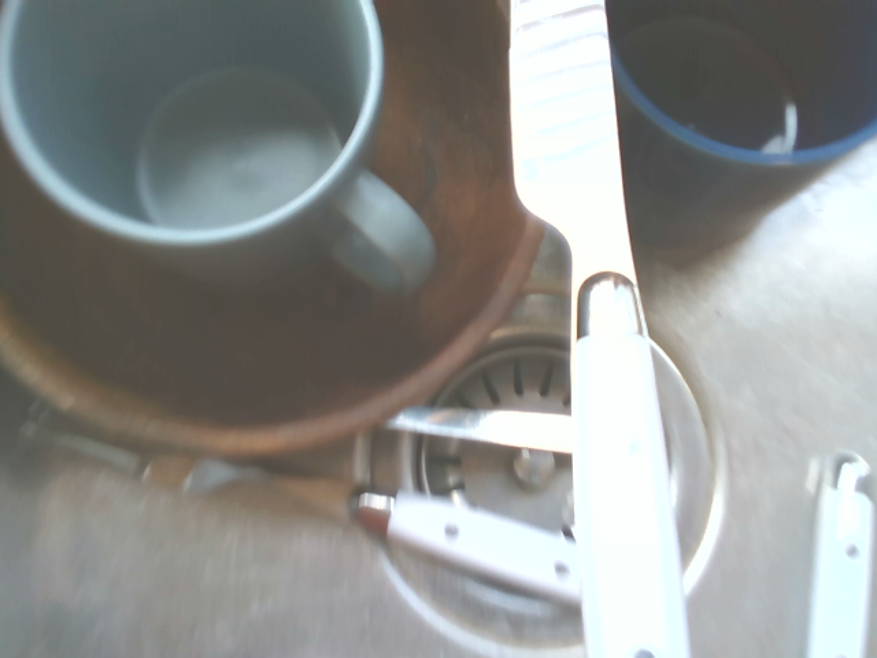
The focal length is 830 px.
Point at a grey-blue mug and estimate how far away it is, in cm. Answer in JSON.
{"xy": [219, 151], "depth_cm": 26.5}
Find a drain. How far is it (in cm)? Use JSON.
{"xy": [533, 459], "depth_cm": 27.9}
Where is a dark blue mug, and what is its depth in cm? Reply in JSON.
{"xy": [728, 151], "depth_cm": 19.6}
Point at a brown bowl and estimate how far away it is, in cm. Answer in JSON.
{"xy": [276, 362], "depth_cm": 26.9}
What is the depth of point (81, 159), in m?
0.22
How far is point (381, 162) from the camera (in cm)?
28.6
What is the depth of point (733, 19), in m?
0.28
